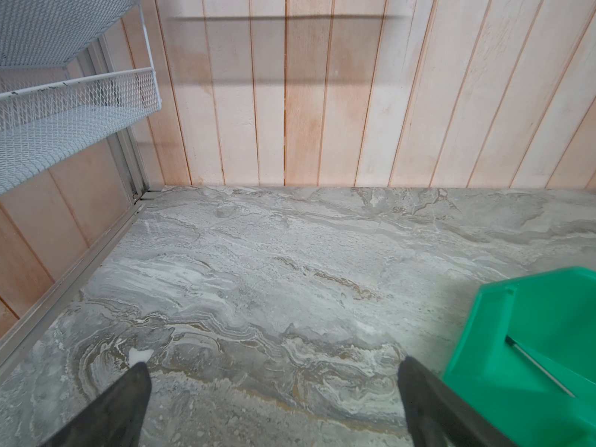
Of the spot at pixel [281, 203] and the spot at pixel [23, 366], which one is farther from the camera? spot at pixel [281, 203]
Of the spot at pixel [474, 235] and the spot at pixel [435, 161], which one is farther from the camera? spot at pixel [435, 161]
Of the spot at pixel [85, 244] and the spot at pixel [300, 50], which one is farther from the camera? spot at pixel [300, 50]
